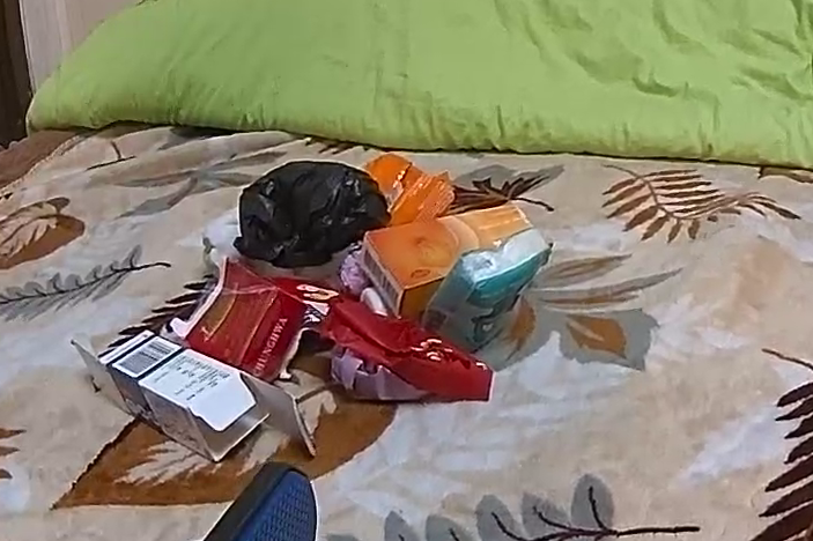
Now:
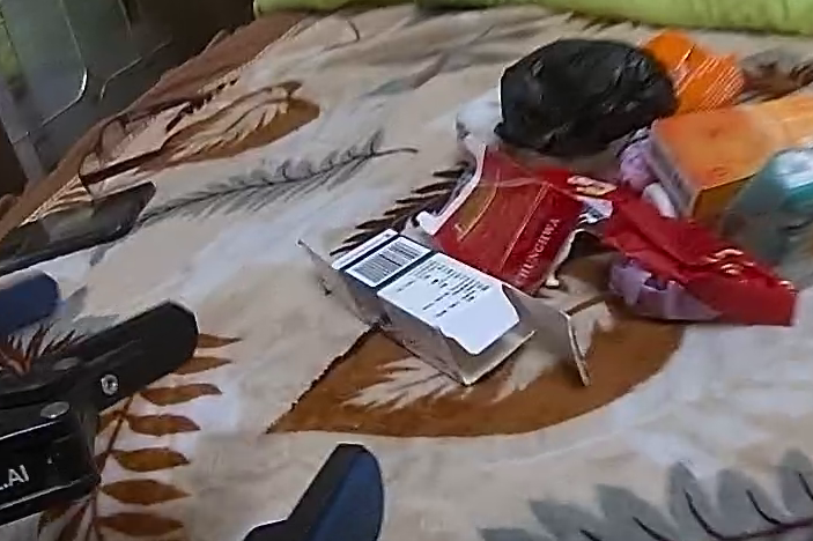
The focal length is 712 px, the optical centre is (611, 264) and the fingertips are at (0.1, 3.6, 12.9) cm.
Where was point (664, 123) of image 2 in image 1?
[375, 234]
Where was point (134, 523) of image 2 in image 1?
out of view
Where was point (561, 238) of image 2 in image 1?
[290, 335]
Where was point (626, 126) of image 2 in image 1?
[345, 239]
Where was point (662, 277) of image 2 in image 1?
[372, 362]
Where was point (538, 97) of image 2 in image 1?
[270, 215]
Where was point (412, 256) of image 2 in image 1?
[166, 352]
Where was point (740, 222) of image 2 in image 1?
[441, 316]
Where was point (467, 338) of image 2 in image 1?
[213, 417]
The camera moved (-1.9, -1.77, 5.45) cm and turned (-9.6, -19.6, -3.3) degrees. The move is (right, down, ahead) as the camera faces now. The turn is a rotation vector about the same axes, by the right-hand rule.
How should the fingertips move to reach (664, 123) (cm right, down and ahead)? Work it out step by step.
Match in image 1: (375, 234)
Lens distortion: too large to triangulate
Estimated depth: about 32.8 cm
Right of the camera = (x - centre x) * depth / focal length = (664 - 611) * 32.8 / 712 = 2.4 cm
Down from the camera = (y - centre y) * depth / focal length = (123 - 264) * 32.8 / 712 = -6.5 cm
Offset = (right, down, depth) - fingertips = (2.4, -6.5, 32.8) - (0.1, 3.6, 12.9) = (2.3, -10.1, 19.9) cm
If I closed now, would that point be between the fingertips? no
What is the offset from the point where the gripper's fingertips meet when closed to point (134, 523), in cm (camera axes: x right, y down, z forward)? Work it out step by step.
Match in image 1: out of view, so can't triangulate
Estimated depth: about 23.2 cm
Right of the camera: about -19.8 cm
Down from the camera: about 10.7 cm
Offset = (right, down, depth) - fingertips = (-19.8, 10.7, 23.2) - (0.1, 3.6, 12.9) = (-19.9, 7.1, 10.3) cm
If I closed now, would that point be between the fingertips? no
